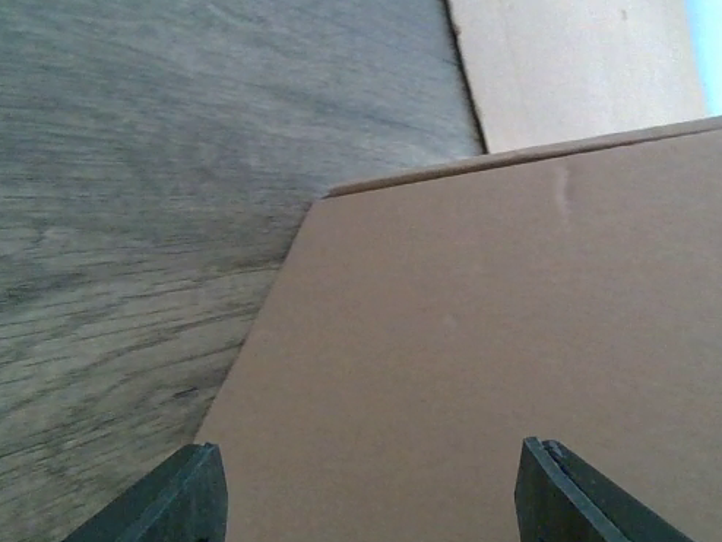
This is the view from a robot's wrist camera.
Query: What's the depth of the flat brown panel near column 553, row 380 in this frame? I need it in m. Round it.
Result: 0.12 meters
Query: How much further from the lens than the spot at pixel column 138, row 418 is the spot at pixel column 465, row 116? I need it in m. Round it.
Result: 0.15 meters
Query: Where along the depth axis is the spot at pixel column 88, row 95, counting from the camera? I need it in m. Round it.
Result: 0.17 meters
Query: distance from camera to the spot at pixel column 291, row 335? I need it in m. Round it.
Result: 0.18 meters
